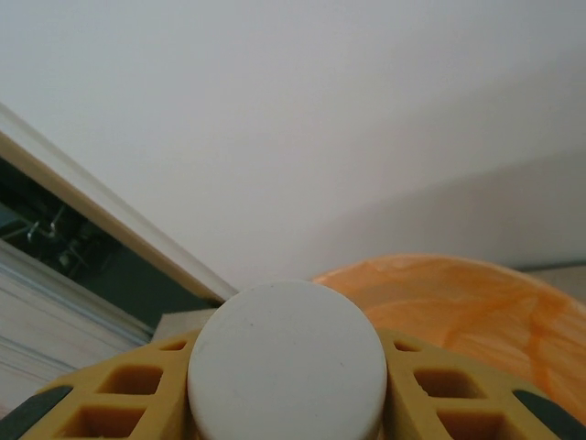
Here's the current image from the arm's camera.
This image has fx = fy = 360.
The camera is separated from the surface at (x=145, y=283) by 112.2 in.
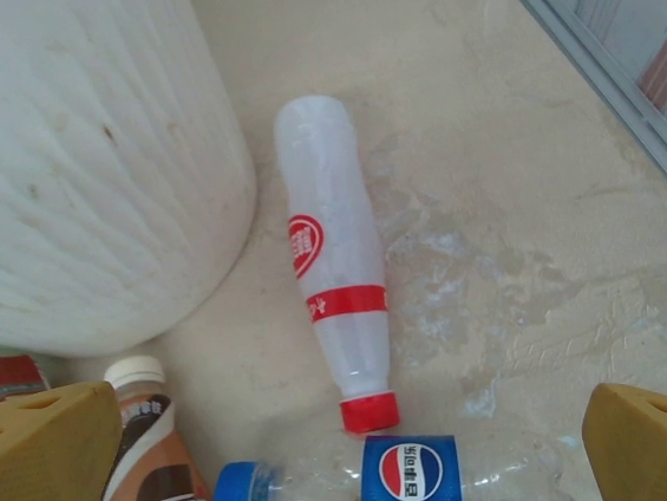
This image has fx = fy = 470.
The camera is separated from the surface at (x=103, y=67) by 6.6 in.
